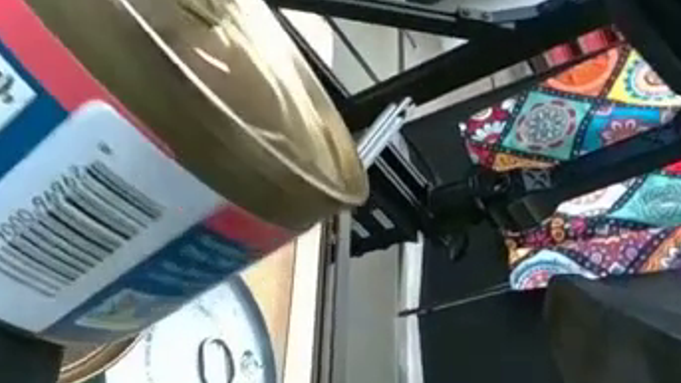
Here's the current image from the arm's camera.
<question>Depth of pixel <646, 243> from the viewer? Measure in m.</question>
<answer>Approximately 2.47 m</answer>
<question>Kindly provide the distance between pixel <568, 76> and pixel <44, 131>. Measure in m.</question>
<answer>Approximately 3.42 m</answer>
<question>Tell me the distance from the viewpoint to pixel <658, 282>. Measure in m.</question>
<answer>Approximately 2.34 m</answer>
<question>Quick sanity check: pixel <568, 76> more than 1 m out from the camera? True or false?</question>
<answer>True</answer>
